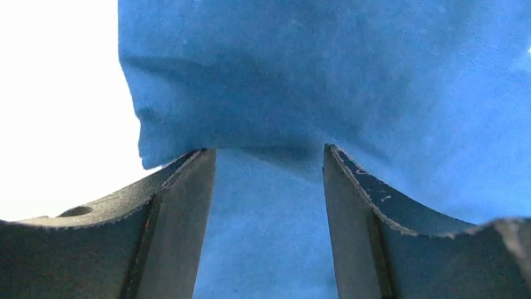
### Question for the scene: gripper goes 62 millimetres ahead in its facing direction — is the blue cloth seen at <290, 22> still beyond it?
Nope.

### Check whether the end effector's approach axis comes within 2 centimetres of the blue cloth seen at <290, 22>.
Nope.

